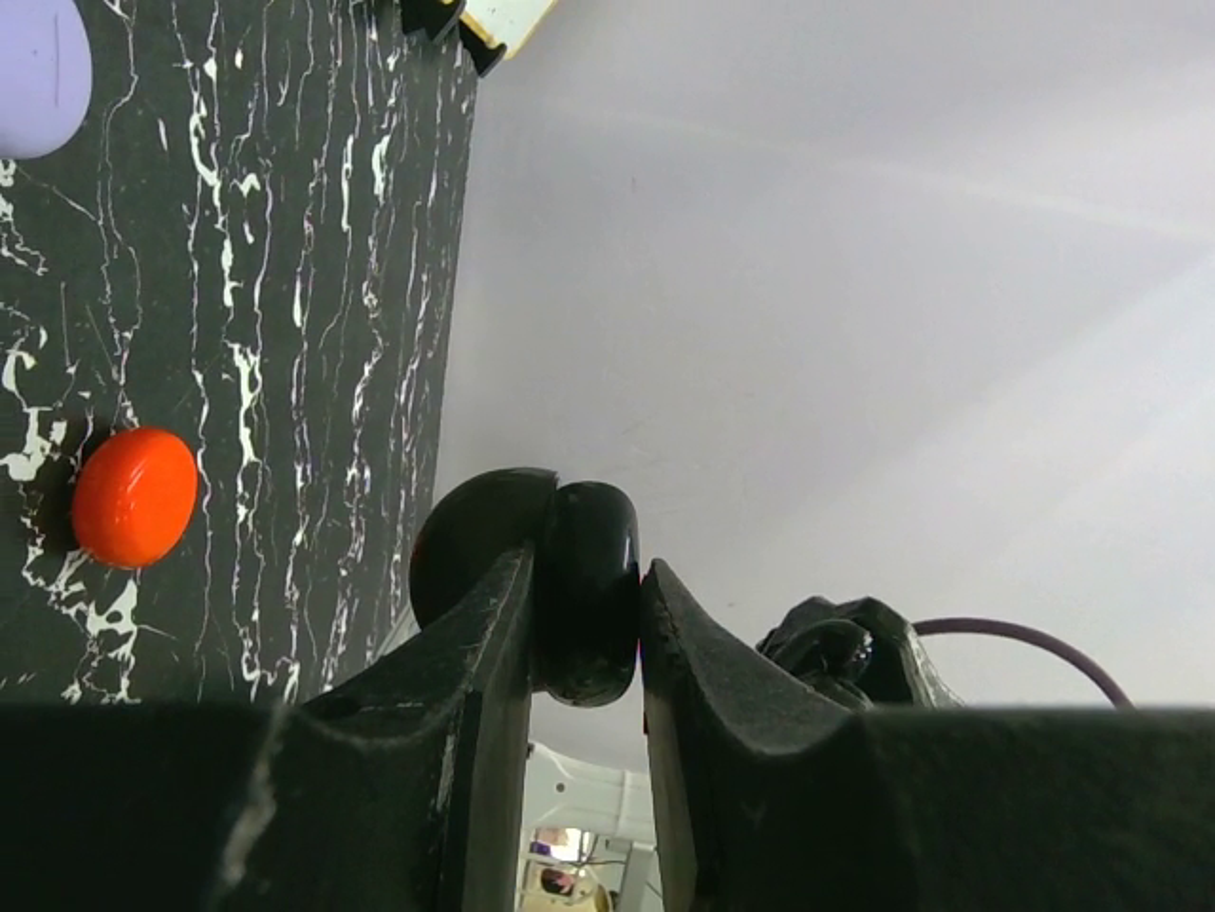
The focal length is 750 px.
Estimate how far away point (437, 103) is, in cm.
55.7
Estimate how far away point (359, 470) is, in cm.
53.5
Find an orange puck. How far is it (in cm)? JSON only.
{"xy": [137, 489], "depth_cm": 24.4}
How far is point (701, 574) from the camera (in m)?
0.836
